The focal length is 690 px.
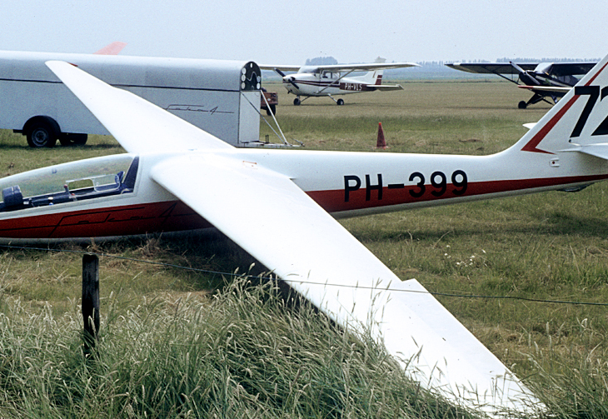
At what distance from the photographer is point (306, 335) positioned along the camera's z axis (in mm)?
4525

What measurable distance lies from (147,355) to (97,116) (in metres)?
8.06

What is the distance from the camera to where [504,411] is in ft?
12.1

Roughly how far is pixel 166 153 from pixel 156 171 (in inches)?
19.5

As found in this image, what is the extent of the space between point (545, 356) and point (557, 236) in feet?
17.4

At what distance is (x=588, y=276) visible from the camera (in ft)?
25.9

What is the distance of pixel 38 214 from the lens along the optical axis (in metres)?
8.38

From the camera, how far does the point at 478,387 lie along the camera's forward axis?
3.89 m

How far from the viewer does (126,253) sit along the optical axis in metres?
8.92

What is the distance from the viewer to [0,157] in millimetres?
16813

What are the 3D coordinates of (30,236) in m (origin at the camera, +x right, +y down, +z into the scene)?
(-3.33, 0.33, 8.40)

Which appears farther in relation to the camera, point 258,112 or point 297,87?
point 297,87

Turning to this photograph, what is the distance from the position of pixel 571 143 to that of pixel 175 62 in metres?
11.4

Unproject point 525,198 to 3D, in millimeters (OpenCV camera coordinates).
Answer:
(4215, -205, 13029)

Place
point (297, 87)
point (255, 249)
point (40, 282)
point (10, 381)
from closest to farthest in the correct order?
point (10, 381) < point (255, 249) < point (40, 282) < point (297, 87)

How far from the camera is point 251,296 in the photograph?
4914 millimetres

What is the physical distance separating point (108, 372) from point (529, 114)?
3941 cm

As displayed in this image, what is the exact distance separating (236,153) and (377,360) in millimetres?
6165

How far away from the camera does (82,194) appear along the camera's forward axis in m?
8.56

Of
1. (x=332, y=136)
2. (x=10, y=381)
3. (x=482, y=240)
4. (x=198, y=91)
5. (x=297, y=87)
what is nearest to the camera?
(x=10, y=381)

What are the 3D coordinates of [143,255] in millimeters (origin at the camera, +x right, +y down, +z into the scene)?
(-2070, 592, 8893)

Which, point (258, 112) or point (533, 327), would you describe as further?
point (258, 112)

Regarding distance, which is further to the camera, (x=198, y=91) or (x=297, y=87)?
(x=297, y=87)
